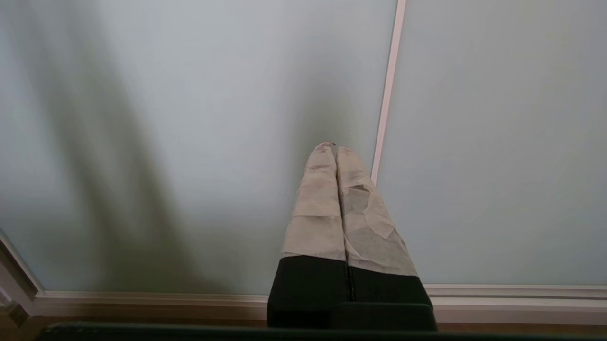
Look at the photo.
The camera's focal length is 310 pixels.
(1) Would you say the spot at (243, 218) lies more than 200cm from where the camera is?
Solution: No.
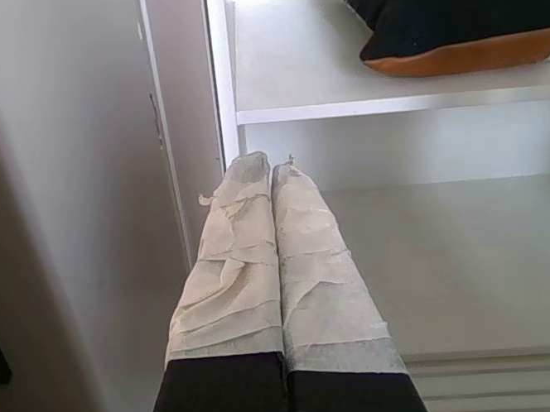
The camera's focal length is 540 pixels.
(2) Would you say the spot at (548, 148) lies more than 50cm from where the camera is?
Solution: Yes.
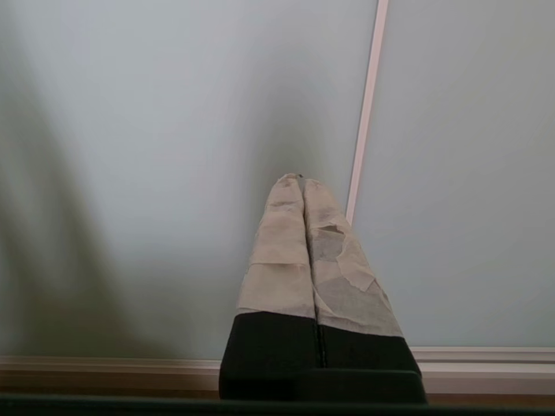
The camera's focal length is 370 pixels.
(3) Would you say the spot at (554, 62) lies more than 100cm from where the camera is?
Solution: No.
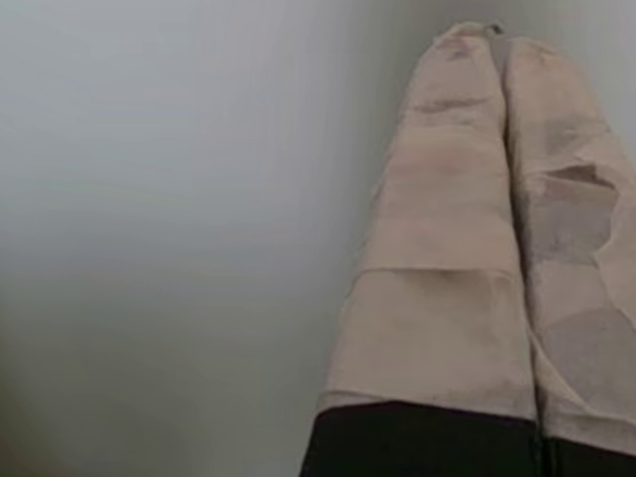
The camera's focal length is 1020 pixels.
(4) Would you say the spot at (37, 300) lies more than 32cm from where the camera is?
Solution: Yes.
